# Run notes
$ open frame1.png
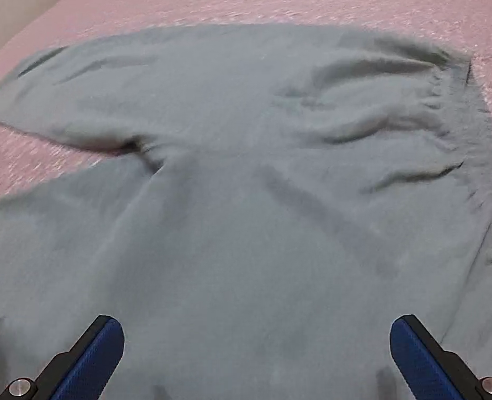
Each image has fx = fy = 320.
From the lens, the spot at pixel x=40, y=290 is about 177 millimetres away.
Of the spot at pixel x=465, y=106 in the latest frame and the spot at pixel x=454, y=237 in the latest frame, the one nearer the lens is the spot at pixel x=454, y=237 in the latest frame.
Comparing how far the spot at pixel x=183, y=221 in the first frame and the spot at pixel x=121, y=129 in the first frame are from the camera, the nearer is the spot at pixel x=183, y=221 in the first frame.
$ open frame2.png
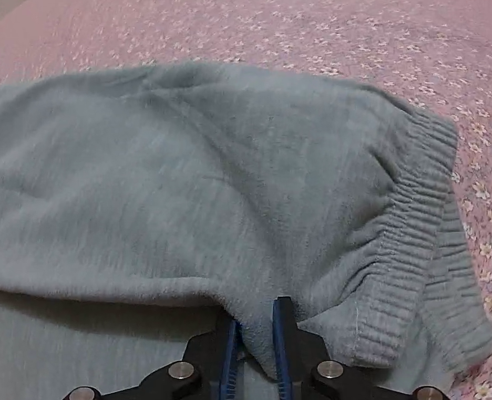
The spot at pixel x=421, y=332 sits 97 millimetres from the camera.
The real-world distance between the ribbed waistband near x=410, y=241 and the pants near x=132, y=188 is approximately 116 millimetres.
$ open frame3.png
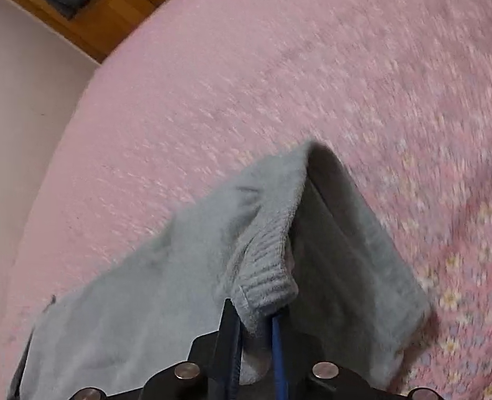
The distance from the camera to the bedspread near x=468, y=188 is 143 millimetres.
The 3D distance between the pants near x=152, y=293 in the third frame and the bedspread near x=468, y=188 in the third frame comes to 238 millimetres.
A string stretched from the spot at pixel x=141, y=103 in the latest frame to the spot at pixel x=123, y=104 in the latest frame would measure 119 millimetres.
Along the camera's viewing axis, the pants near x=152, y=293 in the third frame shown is 251 millimetres out.
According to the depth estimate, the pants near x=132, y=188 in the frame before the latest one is 134 millimetres from the camera.
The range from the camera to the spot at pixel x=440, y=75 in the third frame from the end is 231 millimetres.
